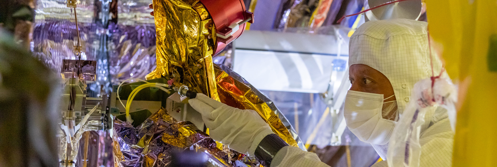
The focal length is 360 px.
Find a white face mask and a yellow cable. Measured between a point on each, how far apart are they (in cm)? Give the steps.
White face mask: at (368, 117), depth ≈ 84.4 cm
Yellow cable: at (134, 94), depth ≈ 81.6 cm
Difference in the image plane ≈ 53.7 cm
Depth difference = 84.4 - 81.6 = 2.8 cm
Total distance = √(difference in the image plane² + depth difference²) = √(53.7² + 2.8²) = 53.8 cm
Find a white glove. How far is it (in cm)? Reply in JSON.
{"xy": [231, 124], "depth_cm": 82.4}
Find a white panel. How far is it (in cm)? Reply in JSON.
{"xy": [285, 71], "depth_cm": 151.5}
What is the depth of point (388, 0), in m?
1.303
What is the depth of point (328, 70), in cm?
155.9
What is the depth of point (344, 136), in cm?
167.0
